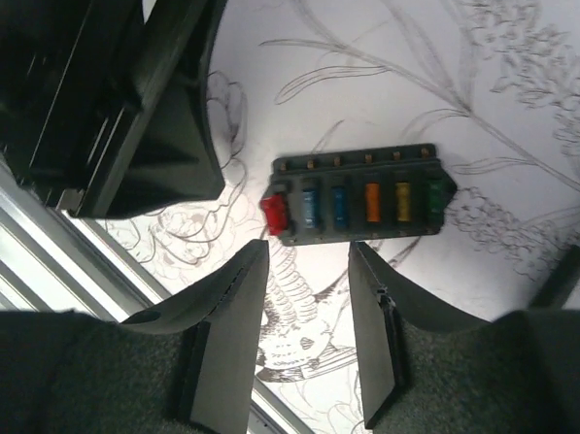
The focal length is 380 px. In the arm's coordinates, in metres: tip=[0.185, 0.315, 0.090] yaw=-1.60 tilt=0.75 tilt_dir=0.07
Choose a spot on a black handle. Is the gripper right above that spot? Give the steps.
Black handle: at (554, 295)
Where the gripper would land: (312, 223)
Gap right in the picture ≈ 0.135 m
Gap up in the picture ≈ -0.044 m
Picture right, in the arm's axes = (cos(yaw), sin(yaw)) = (cos(-1.60), sin(-1.60)) = (-0.029, -1.000)
Picture up, in the arm's axes = (-sin(yaw), cos(yaw)) = (1.000, -0.029)
Move = gap right × picture right + gap up × picture up = 0.135 × (-0.029, -1.000) + (-0.044) × (1.000, -0.029) = (-0.048, -0.134) m
Target = tip + move = (0.185, 0.315) + (-0.048, -0.134) = (0.137, 0.181) m
Length of the move = √((-0.048)² + (-0.134)²) = 0.142 m
Lined up (within 0.02 m)? 0.142 ≥ 0.02, so no
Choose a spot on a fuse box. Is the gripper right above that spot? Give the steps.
Fuse box: at (393, 191)
Where the gripper would land: (312, 223)
Gap right in the picture ≈ 0.043 m
Gap up in the picture ≈ 0.016 m
Picture right, in the arm's axes = (cos(yaw), sin(yaw)) = (cos(-1.60), sin(-1.60)) = (-0.029, -1.000)
Picture up, in the arm's axes = (-sin(yaw), cos(yaw)) = (1.000, -0.029)
Move = gap right × picture right + gap up × picture up = 0.043 × (-0.029, -1.000) + 0.016 × (1.000, -0.029) = (0.015, -0.043) m
Target = tip + move = (0.185, 0.315) + (0.015, -0.043) = (0.200, 0.272) m
Length of the move = √(0.015² + (-0.043)²) = 0.046 m
Lined up (within 0.02 m)? 0.046 ≥ 0.02, so no
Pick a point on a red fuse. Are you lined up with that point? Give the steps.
Red fuse: at (273, 206)
Where the gripper would land: (312, 223)
Gap right in the picture ≈ -0.020 m
Gap up in the picture ≈ 0.009 m
Picture right, in the arm's axes = (cos(yaw), sin(yaw)) = (cos(-1.60), sin(-1.60)) = (-0.029, -1.000)
Picture up, in the arm's axes = (-sin(yaw), cos(yaw)) = (1.000, -0.029)
Move = gap right × picture right + gap up × picture up = -0.020 × (-0.029, -1.000) + 0.009 × (1.000, -0.029) = (0.010, 0.020) m
Target = tip + move = (0.185, 0.315) + (0.010, 0.020) = (0.195, 0.335) m
Length of the move = √(0.010² + 0.020²) = 0.022 m
Lined up (within 0.02 m)? 0.022 ≥ 0.02, so no
